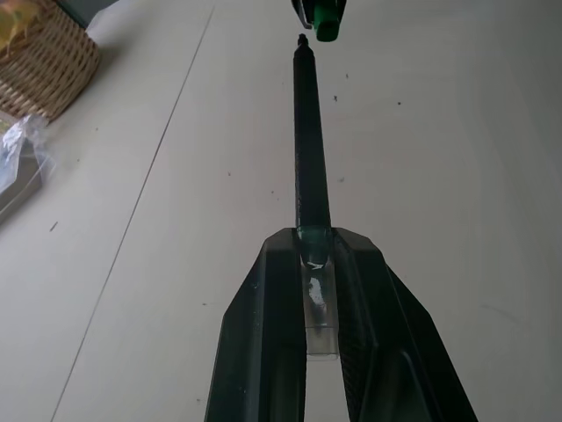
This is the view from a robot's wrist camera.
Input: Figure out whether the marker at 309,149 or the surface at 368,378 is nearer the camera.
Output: The surface at 368,378.
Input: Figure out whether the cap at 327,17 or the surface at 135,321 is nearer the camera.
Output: The cap at 327,17.
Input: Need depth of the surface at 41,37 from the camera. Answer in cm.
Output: 41.0 cm.
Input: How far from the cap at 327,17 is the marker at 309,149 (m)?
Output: 0.057 m.
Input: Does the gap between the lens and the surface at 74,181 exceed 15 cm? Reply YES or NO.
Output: YES.
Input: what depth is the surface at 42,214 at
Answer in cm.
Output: 35.8 cm.
